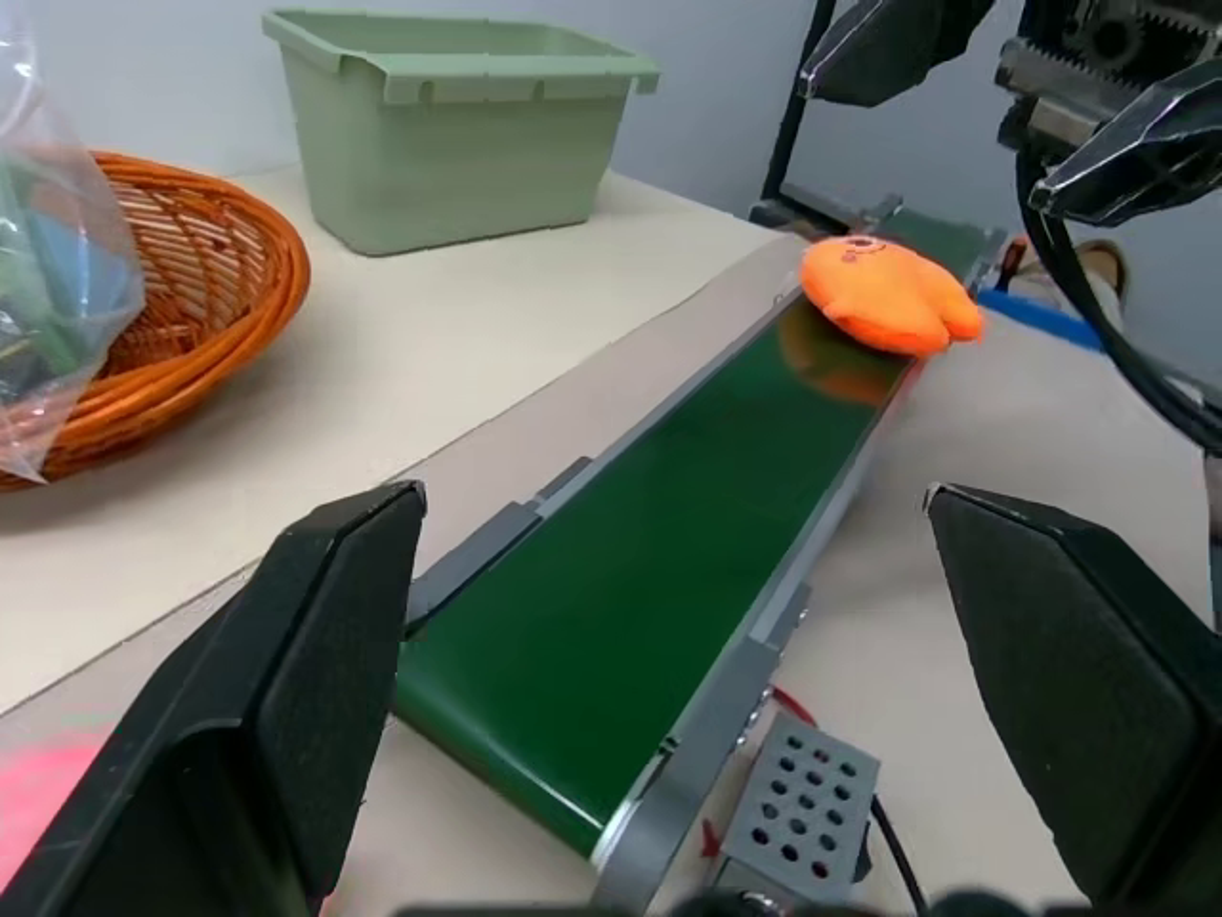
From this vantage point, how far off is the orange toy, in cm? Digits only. 40.7
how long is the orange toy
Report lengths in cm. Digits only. 10.5
